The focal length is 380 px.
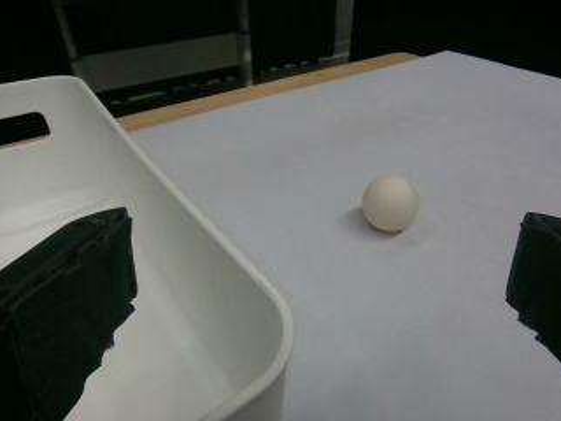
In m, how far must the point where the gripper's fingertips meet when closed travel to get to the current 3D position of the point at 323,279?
0.134

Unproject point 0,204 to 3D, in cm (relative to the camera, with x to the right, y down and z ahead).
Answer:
(-20.5, -0.5, 28.0)

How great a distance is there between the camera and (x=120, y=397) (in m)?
0.184

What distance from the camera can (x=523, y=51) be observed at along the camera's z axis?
699 mm

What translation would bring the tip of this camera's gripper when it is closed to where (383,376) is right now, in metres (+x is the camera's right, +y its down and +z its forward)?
(0.040, 0.075, 0.075)

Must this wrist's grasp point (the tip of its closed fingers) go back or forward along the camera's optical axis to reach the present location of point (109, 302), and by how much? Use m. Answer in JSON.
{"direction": "back", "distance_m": 0.036}

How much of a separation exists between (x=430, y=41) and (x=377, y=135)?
1.941ft

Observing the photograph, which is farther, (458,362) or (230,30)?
(230,30)

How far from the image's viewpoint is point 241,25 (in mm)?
1822

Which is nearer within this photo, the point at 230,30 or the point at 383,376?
the point at 383,376

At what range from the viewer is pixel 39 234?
0.908 ft

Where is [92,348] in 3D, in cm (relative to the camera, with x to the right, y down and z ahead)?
(-3.6, 2.6, 7.2)

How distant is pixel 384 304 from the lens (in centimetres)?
22.5

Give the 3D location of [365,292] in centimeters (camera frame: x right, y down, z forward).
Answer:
(5.2, 5.0, 23.3)

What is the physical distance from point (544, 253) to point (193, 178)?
0.988ft

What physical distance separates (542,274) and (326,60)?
267.0 cm

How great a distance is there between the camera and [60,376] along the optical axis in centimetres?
6.4

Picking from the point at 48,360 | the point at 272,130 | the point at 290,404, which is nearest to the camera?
the point at 48,360

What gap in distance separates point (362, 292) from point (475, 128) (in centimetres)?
28.6

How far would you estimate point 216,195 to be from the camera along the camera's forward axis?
12.52 inches

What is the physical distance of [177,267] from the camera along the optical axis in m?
0.191

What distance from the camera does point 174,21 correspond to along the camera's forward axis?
1.712 meters

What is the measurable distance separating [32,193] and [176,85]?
1701 millimetres

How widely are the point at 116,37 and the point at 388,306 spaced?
175.9 centimetres

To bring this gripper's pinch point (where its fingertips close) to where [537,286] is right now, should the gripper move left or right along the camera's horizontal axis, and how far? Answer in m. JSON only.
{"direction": "right", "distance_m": 0.038}

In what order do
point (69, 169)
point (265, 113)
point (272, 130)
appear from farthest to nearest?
1. point (265, 113)
2. point (272, 130)
3. point (69, 169)

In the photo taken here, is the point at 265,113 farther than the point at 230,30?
No
